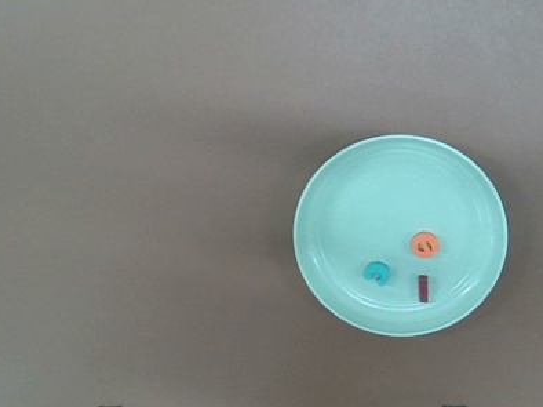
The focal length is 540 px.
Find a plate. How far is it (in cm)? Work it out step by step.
Location: (401, 222)
Edges: (294, 235), (506, 235)
Apparent size = 506 - 294 = 212 px
True size ≈ 19.5 cm
Depth = focal length · true size / apparent size = 540 · 19.5 / 212 = 49.7 cm
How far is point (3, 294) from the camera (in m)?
0.61
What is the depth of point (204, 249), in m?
0.55
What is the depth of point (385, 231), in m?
0.51
